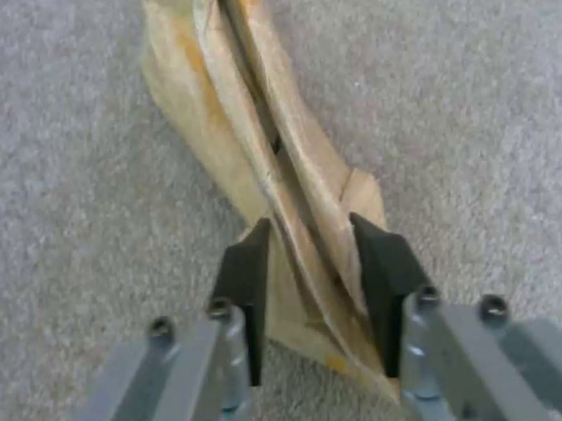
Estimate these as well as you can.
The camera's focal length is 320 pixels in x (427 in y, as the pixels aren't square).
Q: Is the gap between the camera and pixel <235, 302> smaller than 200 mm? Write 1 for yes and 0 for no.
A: 1
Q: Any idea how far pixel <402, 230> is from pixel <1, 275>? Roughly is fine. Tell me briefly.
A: Somewhere around 196 mm.
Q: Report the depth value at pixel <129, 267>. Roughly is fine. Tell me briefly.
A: That's 152 mm.
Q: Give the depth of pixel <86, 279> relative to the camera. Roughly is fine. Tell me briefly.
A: About 150 mm from the camera.
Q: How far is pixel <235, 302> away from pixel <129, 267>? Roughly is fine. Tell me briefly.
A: I'd say 90 mm.
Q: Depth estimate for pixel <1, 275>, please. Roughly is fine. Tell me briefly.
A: Roughly 146 mm from the viewpoint.
